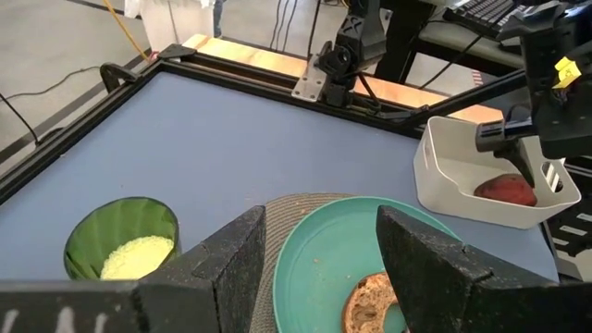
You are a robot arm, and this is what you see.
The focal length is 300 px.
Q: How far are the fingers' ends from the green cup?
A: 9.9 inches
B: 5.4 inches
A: A: 9.9 inches
